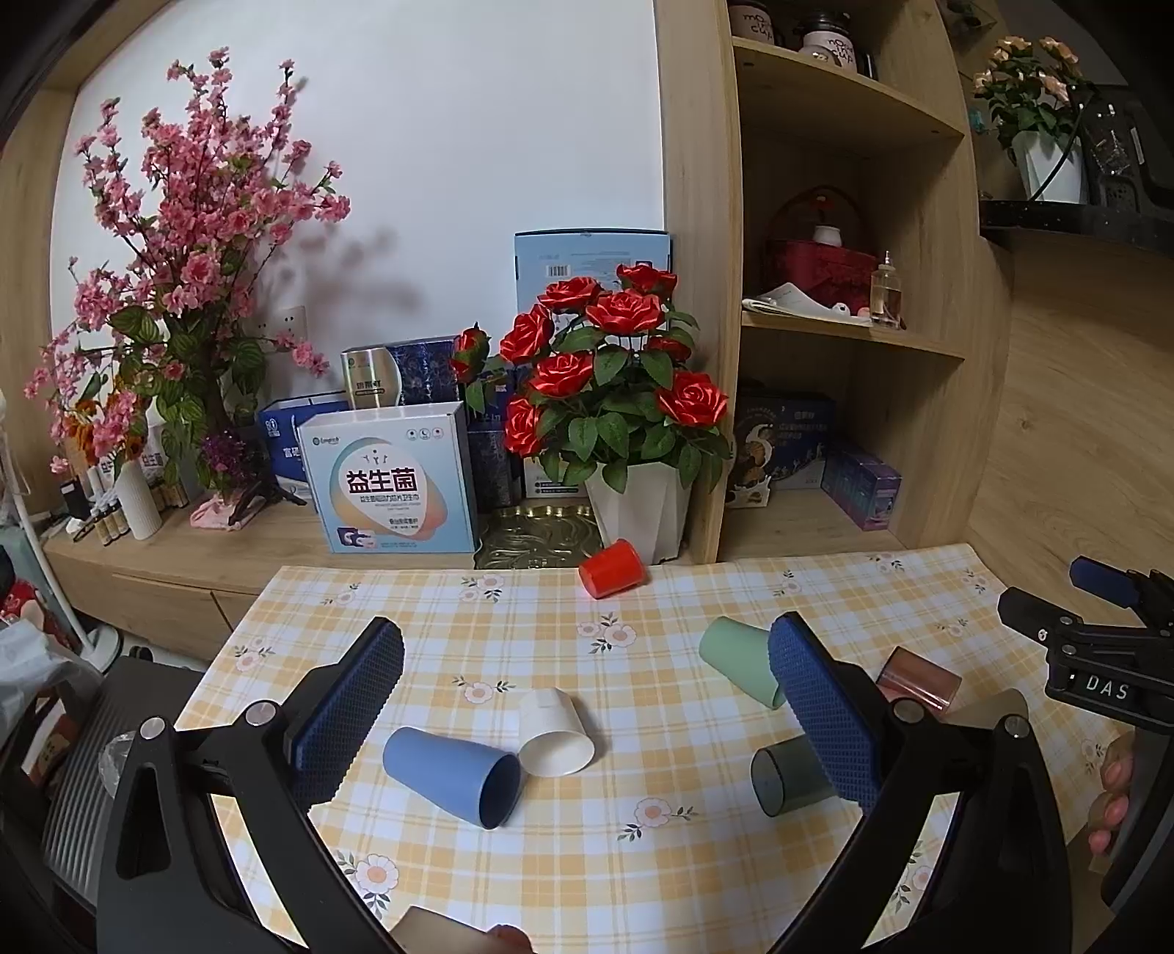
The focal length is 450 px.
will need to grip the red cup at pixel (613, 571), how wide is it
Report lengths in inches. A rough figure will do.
3 inches
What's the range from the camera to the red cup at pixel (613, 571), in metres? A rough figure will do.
0.55 metres
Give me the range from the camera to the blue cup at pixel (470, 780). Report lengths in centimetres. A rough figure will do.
27 centimetres
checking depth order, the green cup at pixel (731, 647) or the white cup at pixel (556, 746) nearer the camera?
the white cup
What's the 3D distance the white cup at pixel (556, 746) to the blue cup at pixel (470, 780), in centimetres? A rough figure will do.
9 centimetres
